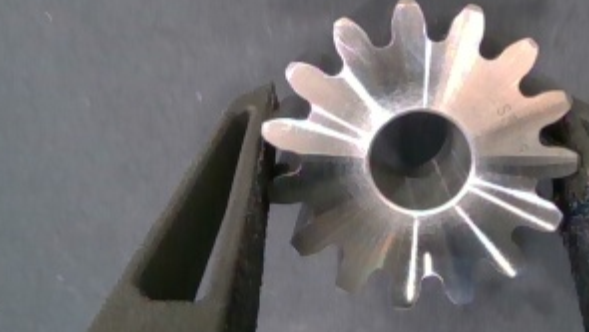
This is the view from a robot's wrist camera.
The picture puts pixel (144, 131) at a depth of 6.5 inches.
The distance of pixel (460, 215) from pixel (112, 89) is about 3.7 inches.
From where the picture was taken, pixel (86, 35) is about 6.2 inches away.
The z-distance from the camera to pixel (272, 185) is 4.3 inches.
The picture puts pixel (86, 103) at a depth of 6.4 inches.
